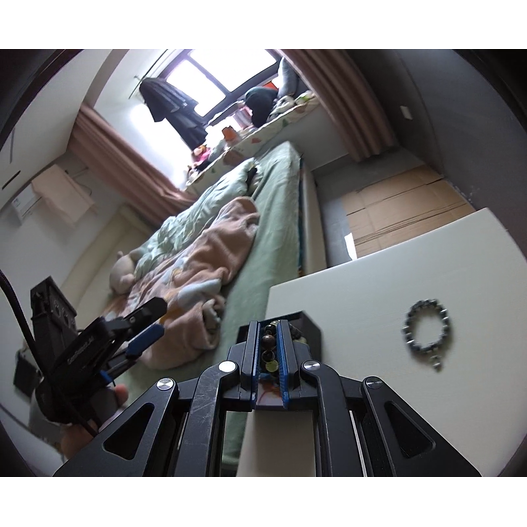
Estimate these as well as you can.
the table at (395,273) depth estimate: 24.5 cm
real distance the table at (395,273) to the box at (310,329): 14.6 cm
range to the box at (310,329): 23.8 cm
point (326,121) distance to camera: 119.4 cm
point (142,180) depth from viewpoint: 162.1 cm
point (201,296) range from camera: 44.2 cm
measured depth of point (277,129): 131.9 cm
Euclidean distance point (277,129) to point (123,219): 201.0 cm
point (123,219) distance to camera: 196.5 cm
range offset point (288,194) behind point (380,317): 51.6 cm
